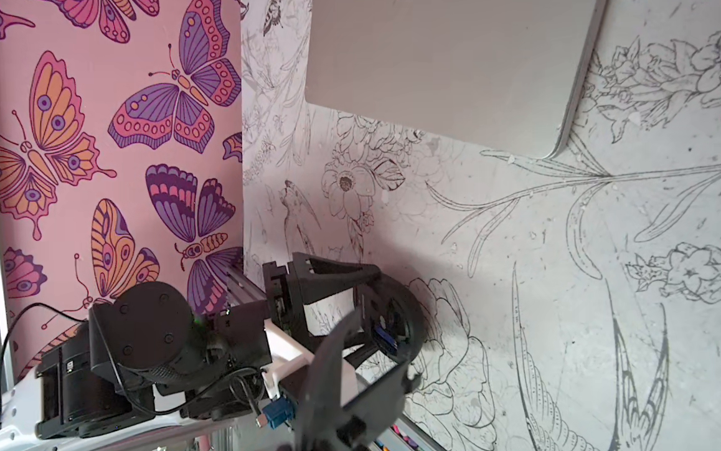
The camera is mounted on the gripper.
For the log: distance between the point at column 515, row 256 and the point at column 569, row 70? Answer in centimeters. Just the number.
10.7
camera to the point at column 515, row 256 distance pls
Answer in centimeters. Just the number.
28.9
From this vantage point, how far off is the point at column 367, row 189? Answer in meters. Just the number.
0.417
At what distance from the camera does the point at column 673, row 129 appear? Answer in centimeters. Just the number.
21.7
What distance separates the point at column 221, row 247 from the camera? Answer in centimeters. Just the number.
80.2
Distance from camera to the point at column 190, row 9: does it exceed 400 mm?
Yes
